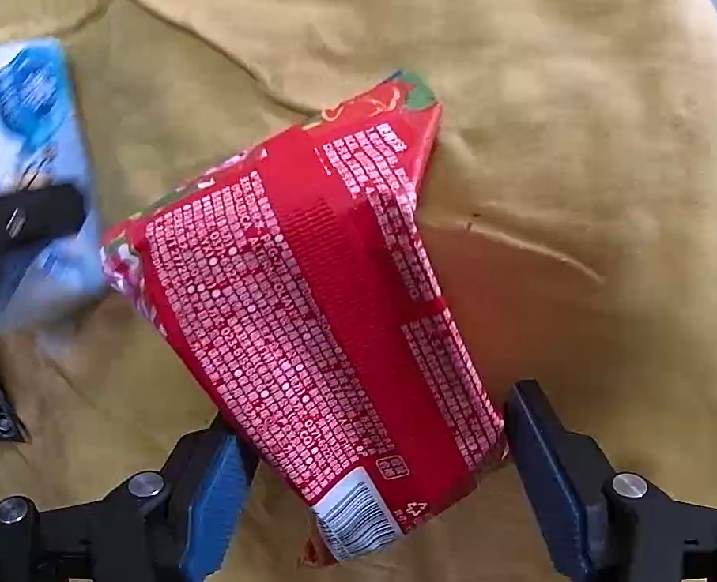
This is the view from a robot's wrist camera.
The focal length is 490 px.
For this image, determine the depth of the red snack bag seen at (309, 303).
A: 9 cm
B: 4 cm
A

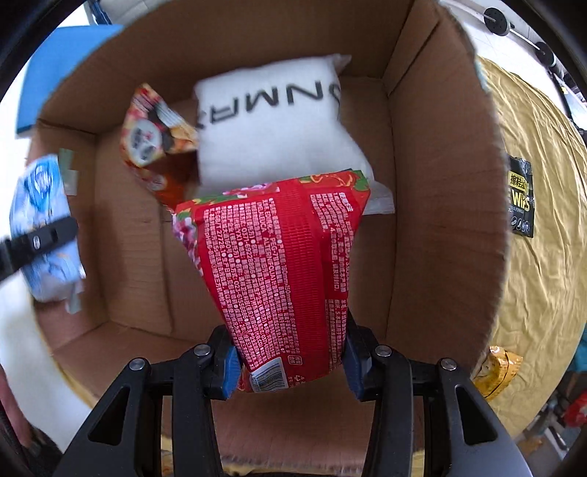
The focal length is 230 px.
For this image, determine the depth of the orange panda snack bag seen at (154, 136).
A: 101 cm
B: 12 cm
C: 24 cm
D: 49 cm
B

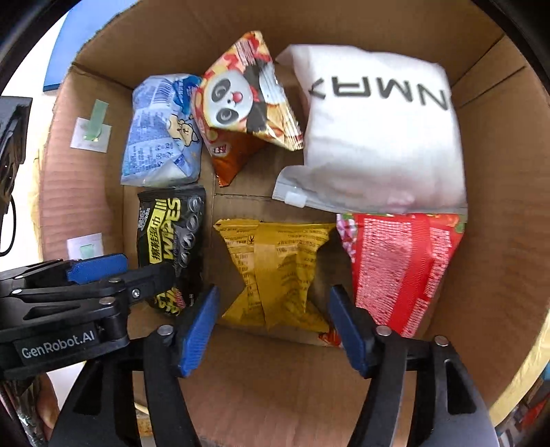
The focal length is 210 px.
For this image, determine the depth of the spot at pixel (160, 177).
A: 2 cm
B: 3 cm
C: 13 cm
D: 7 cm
C

